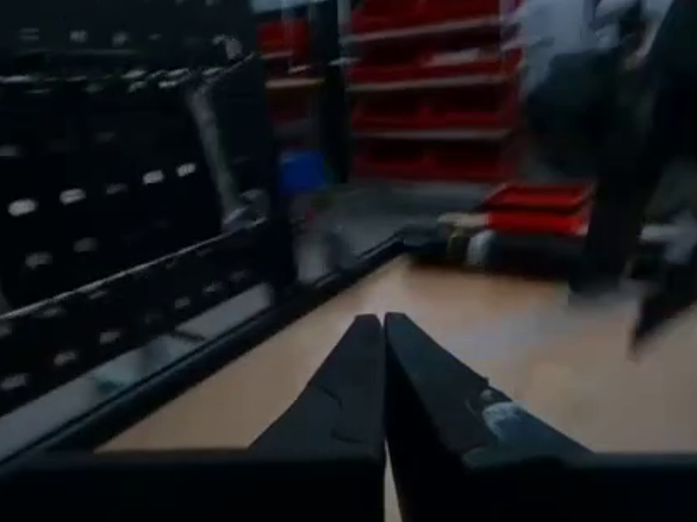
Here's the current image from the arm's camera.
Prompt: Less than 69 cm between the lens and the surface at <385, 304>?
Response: Yes

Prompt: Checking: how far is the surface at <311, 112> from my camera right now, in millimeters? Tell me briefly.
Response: The range from the camera to the surface at <311, 112> is 3318 mm.

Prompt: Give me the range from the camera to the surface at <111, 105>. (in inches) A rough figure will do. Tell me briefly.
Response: The distance from the camera to the surface at <111, 105> is 14 in.

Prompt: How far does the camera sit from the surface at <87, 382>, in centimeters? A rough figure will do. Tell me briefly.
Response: The z-distance from the camera to the surface at <87, 382> is 35 cm.

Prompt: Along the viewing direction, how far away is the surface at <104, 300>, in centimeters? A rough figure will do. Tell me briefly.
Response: Relative to the camera, the surface at <104, 300> sits at a depth of 36 cm.

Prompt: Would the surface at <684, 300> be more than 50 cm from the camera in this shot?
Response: No

